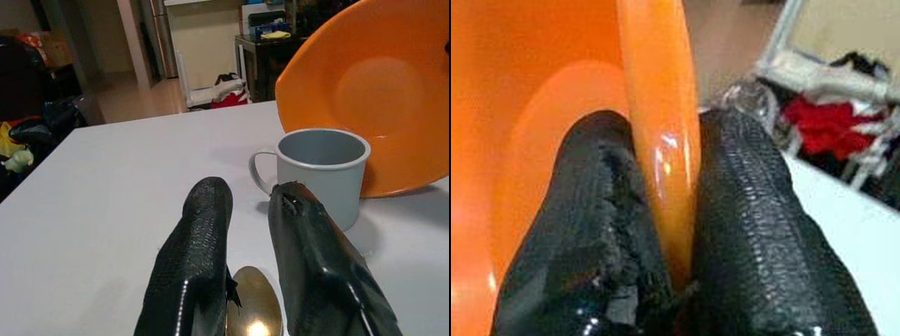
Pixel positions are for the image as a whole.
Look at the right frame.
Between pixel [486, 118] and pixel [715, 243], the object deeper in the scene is pixel [486, 118].
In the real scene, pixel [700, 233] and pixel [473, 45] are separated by 13.7 centimeters, point to point.
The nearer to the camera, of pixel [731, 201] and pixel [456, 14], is pixel [731, 201].
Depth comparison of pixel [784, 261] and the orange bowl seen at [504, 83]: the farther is the orange bowl seen at [504, 83].
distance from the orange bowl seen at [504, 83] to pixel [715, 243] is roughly 13.4 centimeters
